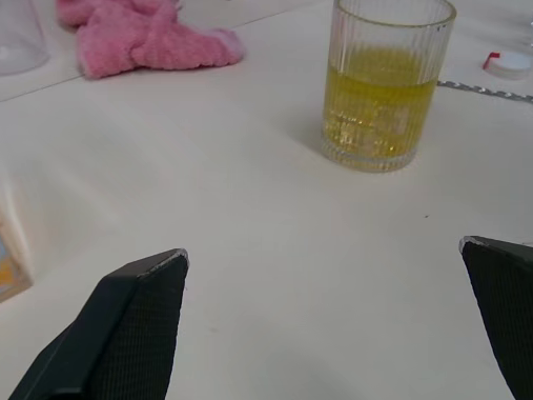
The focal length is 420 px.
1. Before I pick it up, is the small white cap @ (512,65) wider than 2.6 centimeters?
yes
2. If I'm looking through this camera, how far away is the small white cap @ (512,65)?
37.1 centimeters
